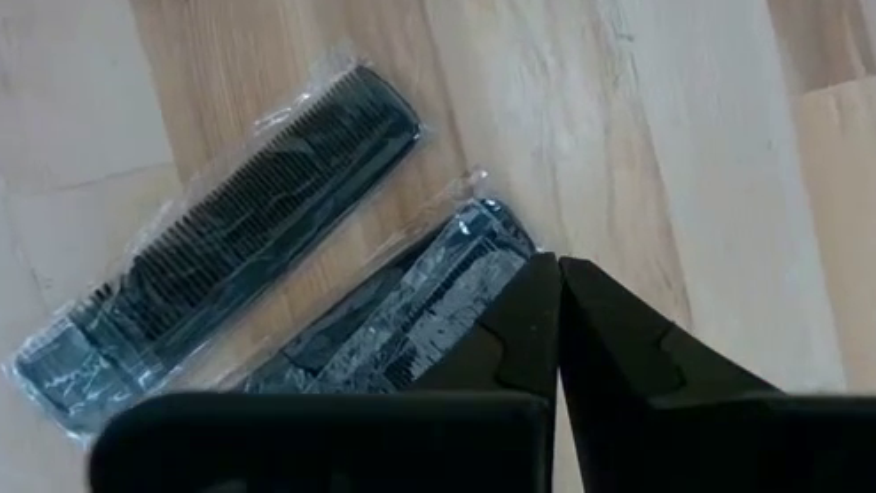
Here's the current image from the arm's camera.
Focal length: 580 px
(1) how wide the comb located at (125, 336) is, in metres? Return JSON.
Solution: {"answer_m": 0.030}
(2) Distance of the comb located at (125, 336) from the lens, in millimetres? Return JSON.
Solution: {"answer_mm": 155}
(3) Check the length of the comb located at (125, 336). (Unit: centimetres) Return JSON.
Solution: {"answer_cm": 12.6}
